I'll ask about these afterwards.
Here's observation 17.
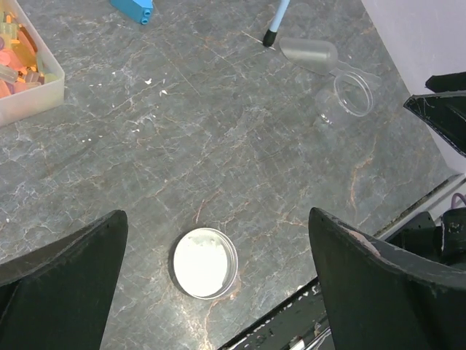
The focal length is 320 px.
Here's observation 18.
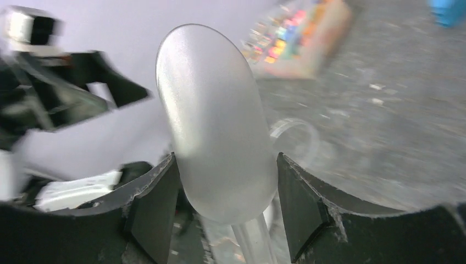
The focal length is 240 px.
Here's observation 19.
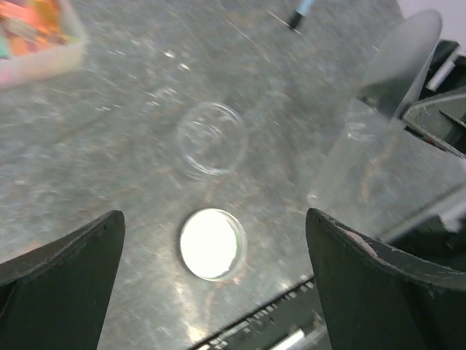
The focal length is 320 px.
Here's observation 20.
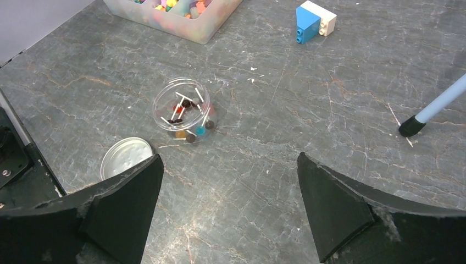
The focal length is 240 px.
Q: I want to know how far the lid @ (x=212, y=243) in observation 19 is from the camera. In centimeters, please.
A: 38.9 centimeters.
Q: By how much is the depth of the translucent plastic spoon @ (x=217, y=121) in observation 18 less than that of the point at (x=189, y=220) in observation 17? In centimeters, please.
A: 26.9 centimeters.
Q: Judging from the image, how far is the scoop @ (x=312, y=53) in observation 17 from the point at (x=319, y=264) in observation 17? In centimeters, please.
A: 54.1 centimeters.
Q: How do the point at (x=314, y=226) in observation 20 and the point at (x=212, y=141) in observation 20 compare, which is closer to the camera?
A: The point at (x=314, y=226) in observation 20.
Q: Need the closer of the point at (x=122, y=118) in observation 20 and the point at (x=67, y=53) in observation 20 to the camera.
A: The point at (x=122, y=118) in observation 20.
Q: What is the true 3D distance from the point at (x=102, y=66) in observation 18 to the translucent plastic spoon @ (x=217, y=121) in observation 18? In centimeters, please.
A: 33.4 centimeters.
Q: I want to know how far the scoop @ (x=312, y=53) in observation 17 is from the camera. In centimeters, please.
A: 59.2 centimeters.
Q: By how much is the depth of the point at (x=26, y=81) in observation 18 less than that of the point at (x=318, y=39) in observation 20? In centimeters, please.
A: 12.4 centimeters.
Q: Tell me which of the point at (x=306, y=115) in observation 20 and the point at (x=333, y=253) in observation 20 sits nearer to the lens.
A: The point at (x=333, y=253) in observation 20.
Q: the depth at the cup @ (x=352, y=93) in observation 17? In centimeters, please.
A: 63.7 centimeters.
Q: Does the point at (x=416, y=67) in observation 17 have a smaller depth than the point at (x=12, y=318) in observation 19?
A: Nope.
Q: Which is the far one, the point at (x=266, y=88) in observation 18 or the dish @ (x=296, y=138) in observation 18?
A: The point at (x=266, y=88) in observation 18.
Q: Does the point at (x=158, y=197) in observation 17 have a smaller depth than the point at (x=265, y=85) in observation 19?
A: Yep.
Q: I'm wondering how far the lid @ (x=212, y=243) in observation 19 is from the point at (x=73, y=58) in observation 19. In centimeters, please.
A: 26.2 centimeters.
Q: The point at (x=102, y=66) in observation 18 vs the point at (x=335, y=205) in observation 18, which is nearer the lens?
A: The point at (x=335, y=205) in observation 18.
